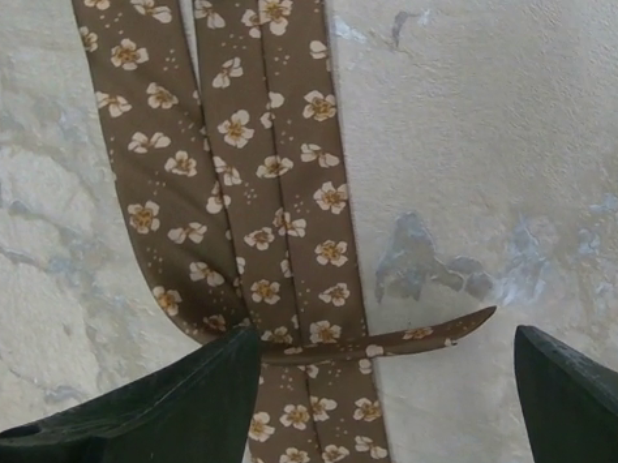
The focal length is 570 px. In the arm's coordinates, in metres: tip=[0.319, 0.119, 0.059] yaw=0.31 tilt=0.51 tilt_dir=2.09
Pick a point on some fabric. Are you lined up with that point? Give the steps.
Fabric: at (224, 144)
Going straight down, the gripper lands at: (403, 257)
Gap right in the image ≈ -0.061 m
Gap up in the image ≈ 0.039 m
Image right, in the arm's axes = (cos(yaw), sin(yaw)) = (cos(0.31), sin(0.31)) = (0.952, 0.305)
Image up, in the arm's axes = (-sin(yaw), cos(yaw)) = (-0.305, 0.952)
Move = gap right * image right + gap up * image up = -0.061 * (0.952, 0.305) + 0.039 * (-0.305, 0.952) = (-0.070, 0.019) m
Goal = tip + move = (0.319, 0.119) + (-0.070, 0.019) = (0.249, 0.138) m
Distance to move = sqrt((-0.070)^2 + 0.019^2) = 0.073 m
Lined up (within 0.02 m)? 0.073 >= 0.02, so no
